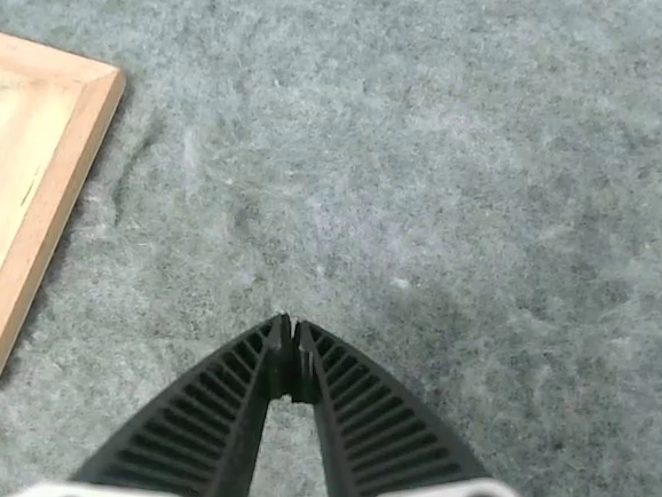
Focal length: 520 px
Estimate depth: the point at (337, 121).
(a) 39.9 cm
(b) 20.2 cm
(b)
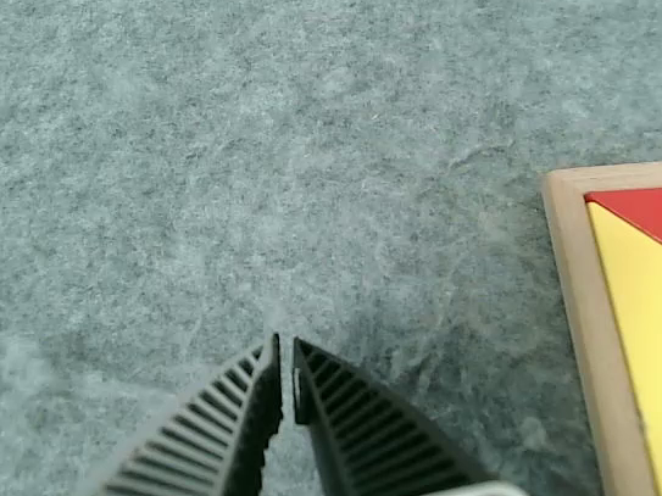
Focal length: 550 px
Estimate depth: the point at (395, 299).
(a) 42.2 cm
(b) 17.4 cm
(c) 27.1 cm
(b)
